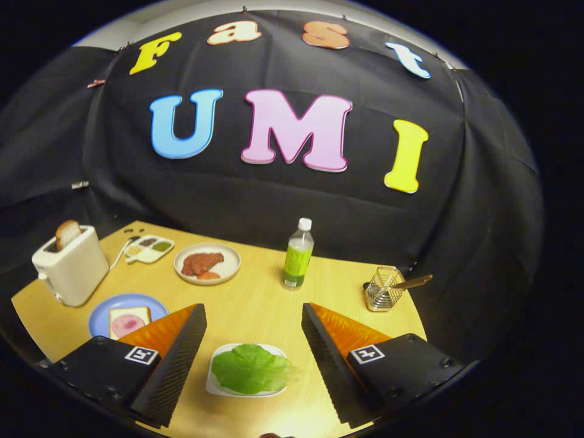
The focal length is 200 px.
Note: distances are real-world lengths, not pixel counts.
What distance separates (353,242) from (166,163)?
31.60 inches

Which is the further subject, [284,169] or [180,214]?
[180,214]

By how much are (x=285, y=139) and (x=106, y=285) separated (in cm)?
74.0

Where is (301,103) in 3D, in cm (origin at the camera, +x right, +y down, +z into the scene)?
(4.8, -42.4, 54.3)

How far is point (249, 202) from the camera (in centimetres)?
68.2

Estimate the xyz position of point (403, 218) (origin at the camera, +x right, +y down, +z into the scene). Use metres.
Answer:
(0.424, -0.006, 0.670)

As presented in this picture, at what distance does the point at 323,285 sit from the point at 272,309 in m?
0.179

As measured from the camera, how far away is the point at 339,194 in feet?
2.136

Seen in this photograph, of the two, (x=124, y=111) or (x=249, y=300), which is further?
(x=124, y=111)

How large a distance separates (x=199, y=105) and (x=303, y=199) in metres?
0.544

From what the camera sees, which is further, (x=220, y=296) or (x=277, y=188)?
(x=277, y=188)

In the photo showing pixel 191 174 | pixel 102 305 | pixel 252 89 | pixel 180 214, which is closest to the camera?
pixel 102 305

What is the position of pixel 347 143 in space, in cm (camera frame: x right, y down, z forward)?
(18.5, -27.5, 58.7)

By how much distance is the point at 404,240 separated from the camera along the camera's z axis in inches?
27.60

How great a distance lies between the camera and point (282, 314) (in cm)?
41.0

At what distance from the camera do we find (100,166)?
65.3cm

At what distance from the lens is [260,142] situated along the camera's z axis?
0.598 m

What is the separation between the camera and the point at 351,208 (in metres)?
0.667

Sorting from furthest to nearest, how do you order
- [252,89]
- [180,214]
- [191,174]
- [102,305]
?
1. [180,214]
2. [191,174]
3. [252,89]
4. [102,305]

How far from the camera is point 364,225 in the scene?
68.5 cm

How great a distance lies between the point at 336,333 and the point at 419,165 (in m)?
0.731

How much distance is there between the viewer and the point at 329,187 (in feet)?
2.110

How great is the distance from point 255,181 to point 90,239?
1.812 ft
